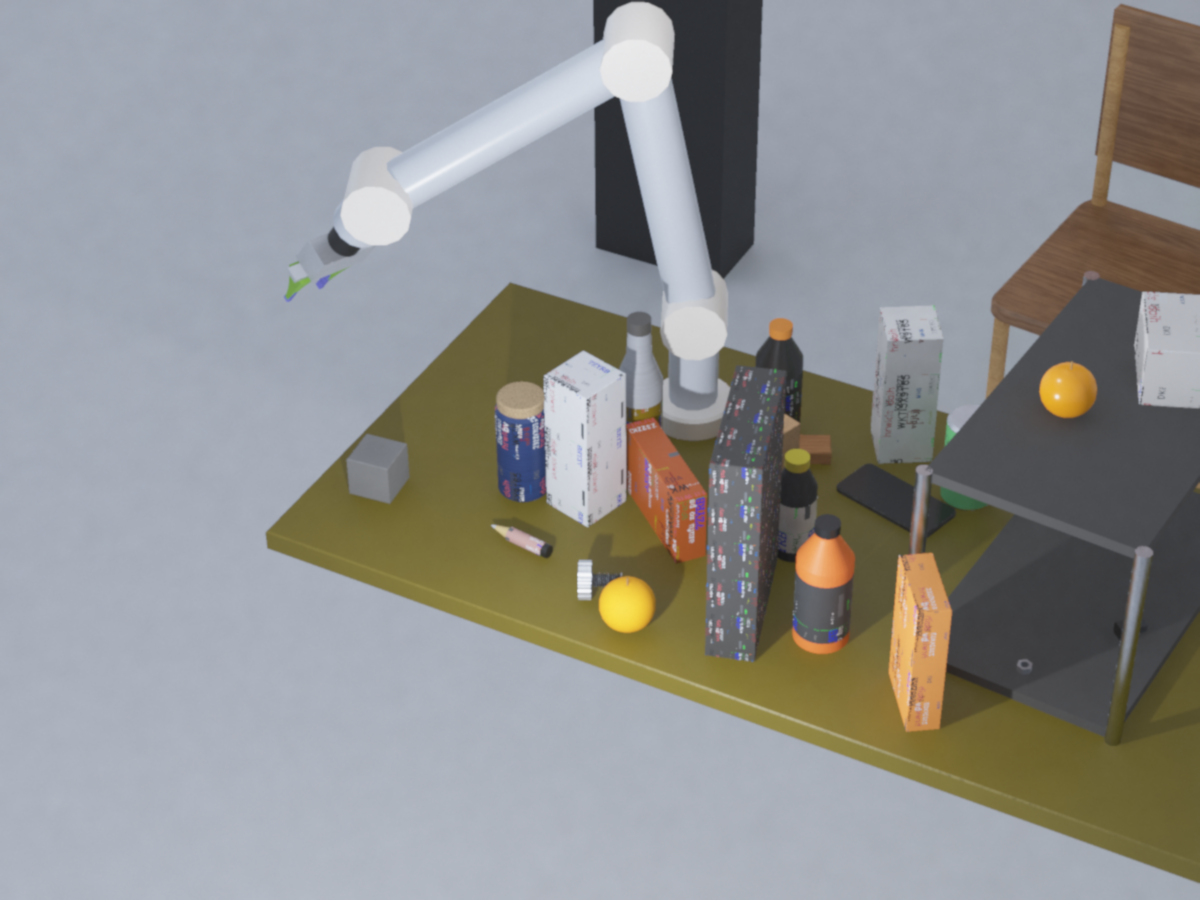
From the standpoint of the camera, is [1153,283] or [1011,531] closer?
[1011,531]

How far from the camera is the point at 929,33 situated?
19.573ft

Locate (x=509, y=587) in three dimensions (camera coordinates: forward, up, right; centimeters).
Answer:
(302.4, -16.6, -10.9)

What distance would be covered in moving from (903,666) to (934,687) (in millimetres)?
46

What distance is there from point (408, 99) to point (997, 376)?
190.2 centimetres

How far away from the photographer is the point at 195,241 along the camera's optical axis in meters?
5.290

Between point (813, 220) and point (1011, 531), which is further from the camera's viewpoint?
point (813, 220)

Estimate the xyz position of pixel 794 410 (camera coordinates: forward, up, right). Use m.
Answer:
(3.219, 0.051, 0.250)

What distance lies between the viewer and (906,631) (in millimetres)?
2781

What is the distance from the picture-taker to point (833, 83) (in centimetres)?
578.5

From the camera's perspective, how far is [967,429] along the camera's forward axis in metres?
2.807

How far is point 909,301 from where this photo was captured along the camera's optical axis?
5.098 m

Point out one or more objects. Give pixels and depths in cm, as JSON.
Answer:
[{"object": "marker", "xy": [525, 541], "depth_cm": 306.8}, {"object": "box", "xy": [665, 490], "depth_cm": 302.3}]

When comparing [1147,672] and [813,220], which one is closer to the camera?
[1147,672]

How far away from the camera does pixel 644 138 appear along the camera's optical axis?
2.991 metres

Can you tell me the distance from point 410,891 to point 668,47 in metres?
1.534

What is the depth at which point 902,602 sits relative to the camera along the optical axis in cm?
279.1

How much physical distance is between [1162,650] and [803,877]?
1.118 m
